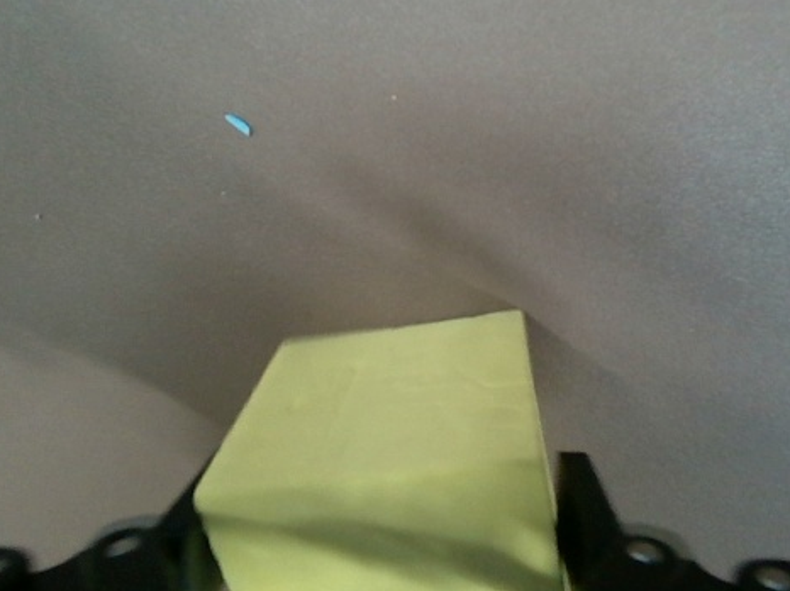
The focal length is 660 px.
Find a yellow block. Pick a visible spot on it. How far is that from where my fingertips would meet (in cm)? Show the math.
Where the fingertips would meet: at (403, 495), depth ≈ 16.4 cm
Yellow block: at (373, 498), depth ≈ 11.3 cm
Forward = object depth - fingertip depth = 11.3 - 16.4 = -5.1 cm
Right of the fingertips ≈ -0.2 cm
Down from the fingertips ≈ -1.9 cm
Straight-line distance = sqrt(forward^2 + right^2 + down^2) = sqrt((-5.1)^2 + (-0.2)^2 + (-1.9)^2) = 5.4 cm
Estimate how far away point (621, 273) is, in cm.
16.2
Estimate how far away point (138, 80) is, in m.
0.154
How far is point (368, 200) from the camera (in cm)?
16.0
